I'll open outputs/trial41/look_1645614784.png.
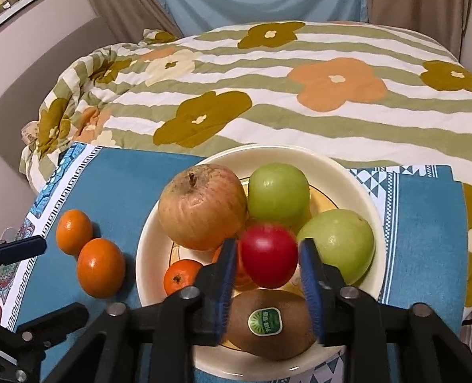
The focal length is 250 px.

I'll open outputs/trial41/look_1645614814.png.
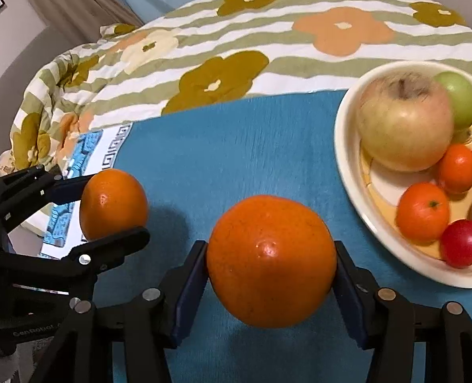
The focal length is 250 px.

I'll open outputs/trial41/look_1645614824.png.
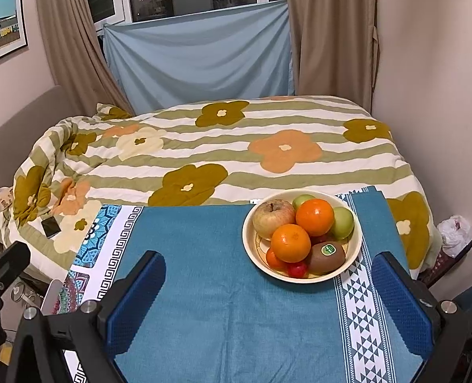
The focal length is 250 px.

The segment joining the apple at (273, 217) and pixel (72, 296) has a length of 42.5 centimeters.
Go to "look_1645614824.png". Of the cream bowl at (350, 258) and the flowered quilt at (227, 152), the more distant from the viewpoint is the flowered quilt.
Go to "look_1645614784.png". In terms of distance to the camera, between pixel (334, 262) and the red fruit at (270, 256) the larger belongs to pixel (334, 262).
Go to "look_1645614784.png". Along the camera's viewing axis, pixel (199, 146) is 58.1 centimeters out.
